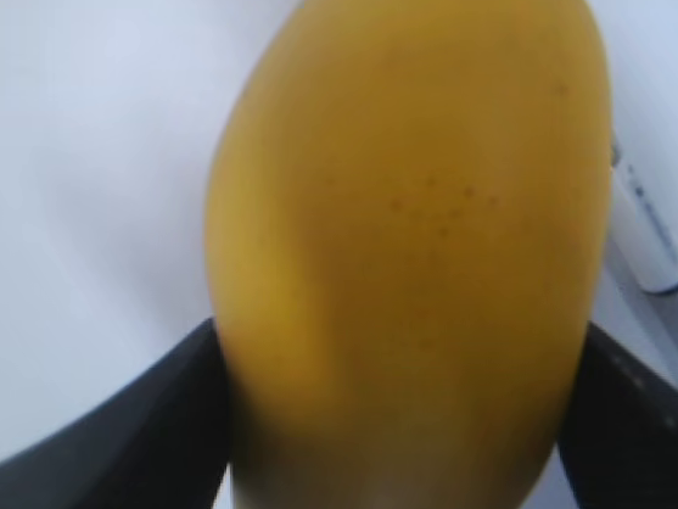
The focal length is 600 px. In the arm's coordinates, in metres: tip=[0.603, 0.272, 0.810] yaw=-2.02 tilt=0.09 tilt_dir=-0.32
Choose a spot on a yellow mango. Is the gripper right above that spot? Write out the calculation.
Yellow mango: at (408, 203)
Spot straight below the gripper: (393, 358)
Offset right in the image ≈ 0.002 m
Offset up in the image ≈ 0.042 m
Image right, in the arm's axes = (cos(yaw), sin(yaw)) = (cos(-2.02), sin(-2.02)) = (-0.434, -0.901)
Image up, in the arm's axes = (-sin(yaw), cos(yaw)) = (0.901, -0.434)
Move = offset right * image right + offset up * image up = 0.002 * (-0.434, -0.901) + 0.042 * (0.901, -0.434) = (0.037, -0.020) m
Goal = tip + move = (0.603, 0.272) + (0.037, -0.020) = (0.640, 0.252) m
Length of the move = sqrt(0.037^2 + (-0.020)^2) = 0.042 m
Lined up (within 0.02 m)? 0.042 >= 0.02, so no
